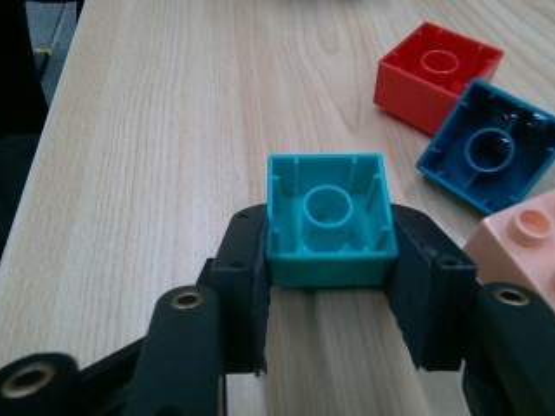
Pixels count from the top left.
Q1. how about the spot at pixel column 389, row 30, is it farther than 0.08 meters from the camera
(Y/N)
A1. Y

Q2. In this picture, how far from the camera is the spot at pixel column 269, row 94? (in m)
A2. It's roughly 0.159 meters from the lens.

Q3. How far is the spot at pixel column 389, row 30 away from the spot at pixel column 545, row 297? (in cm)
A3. Looks like 14.0 centimeters.

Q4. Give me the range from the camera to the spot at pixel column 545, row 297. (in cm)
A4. Depth: 8.4 centimeters.

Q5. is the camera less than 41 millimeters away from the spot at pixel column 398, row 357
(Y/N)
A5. N

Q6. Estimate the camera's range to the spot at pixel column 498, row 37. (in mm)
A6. Looks like 167 millimeters.

